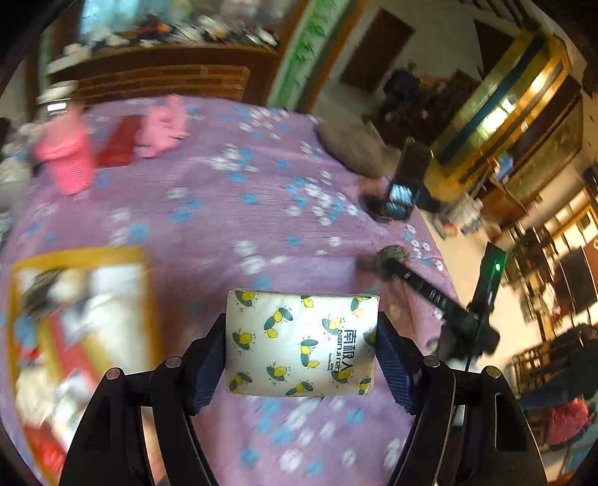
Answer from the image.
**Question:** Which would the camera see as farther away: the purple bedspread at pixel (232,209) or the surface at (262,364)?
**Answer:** The purple bedspread at pixel (232,209).

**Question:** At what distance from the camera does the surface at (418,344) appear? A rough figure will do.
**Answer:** About 34 cm.

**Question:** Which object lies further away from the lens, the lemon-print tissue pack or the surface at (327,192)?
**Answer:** The surface at (327,192).

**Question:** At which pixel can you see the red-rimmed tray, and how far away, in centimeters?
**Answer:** No red-rimmed tray in view.

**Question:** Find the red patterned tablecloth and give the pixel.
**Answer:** Not in frame.

